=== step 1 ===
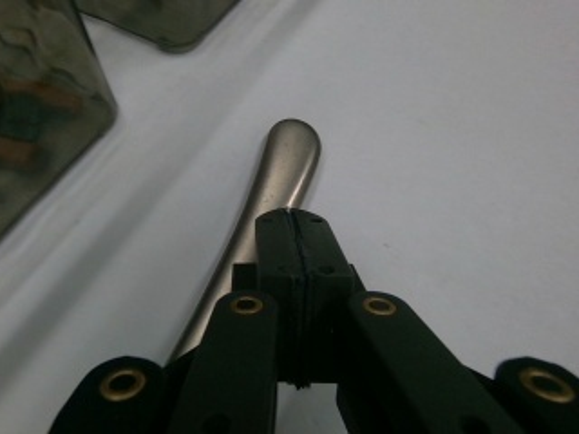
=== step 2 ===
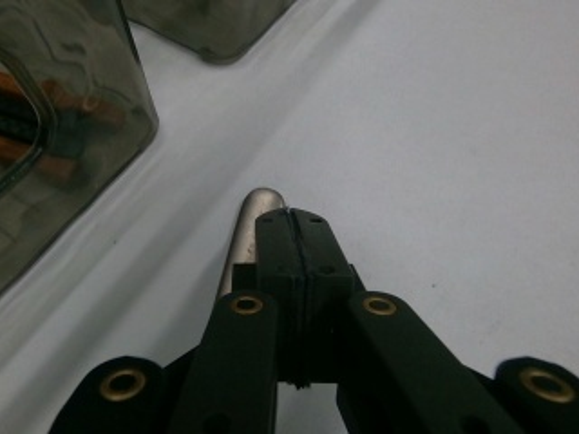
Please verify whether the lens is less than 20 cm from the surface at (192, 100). yes
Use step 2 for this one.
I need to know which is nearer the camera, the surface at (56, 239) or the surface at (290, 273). The surface at (290, 273) is closer.
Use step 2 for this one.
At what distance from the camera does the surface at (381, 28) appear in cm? Around 16.2 cm.
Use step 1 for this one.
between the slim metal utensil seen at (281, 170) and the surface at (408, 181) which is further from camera It's the surface at (408, 181).
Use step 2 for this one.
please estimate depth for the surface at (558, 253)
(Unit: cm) Close to 12.4 cm.
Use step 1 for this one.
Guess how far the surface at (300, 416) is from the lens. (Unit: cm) 9.3 cm or so.
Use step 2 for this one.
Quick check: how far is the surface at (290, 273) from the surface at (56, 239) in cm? About 8.0 cm.
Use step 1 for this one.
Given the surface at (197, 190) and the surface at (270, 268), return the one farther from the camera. The more distant is the surface at (197, 190).
